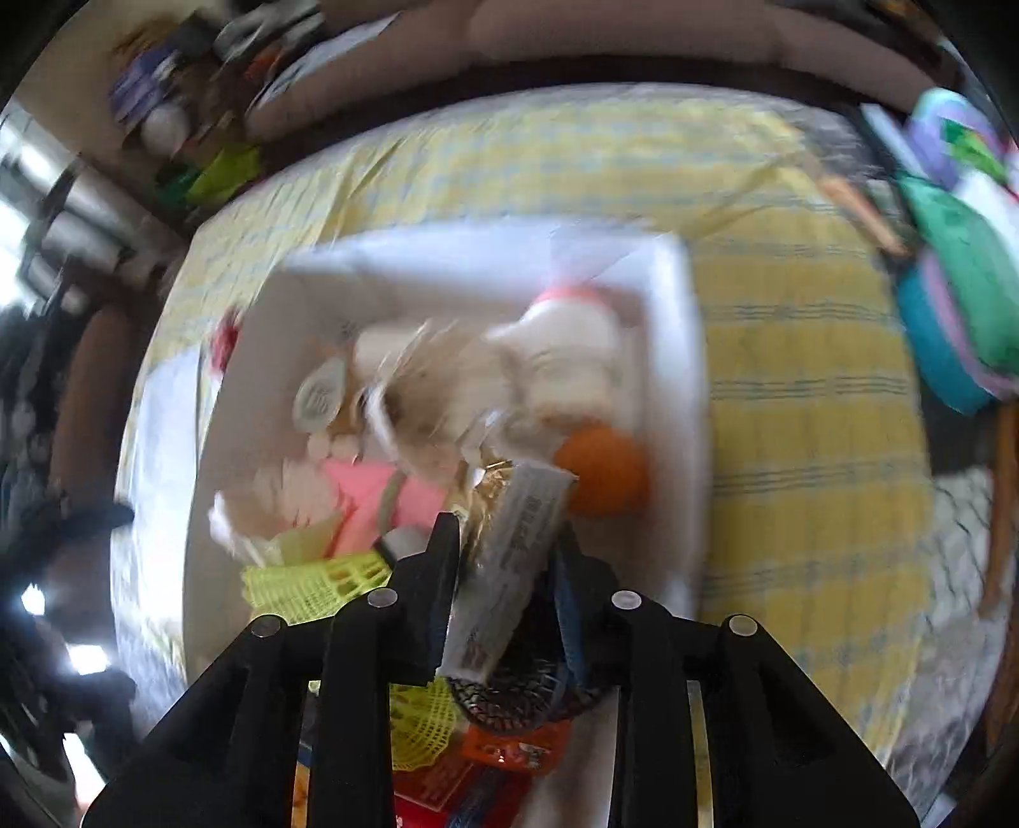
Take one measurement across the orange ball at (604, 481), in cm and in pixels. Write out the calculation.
True size ≈ 3.5 cm
Endpoints: (593, 426), (611, 514)
Size in pixels = sqrt((611 - 593)^2 + (514 - 426)^2) = 90 px
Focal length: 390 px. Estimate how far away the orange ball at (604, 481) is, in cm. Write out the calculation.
Depth = focal length * true size / size in pixels = 390 * 3.5 / 90 = 15.2 cm
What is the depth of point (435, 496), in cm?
16.5
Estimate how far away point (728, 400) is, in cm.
16.5
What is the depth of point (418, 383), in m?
0.145
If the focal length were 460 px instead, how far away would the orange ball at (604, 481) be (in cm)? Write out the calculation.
Depth = focal length * true size / size in pixels = 460 * 3.5 / 90 = 17.9 cm
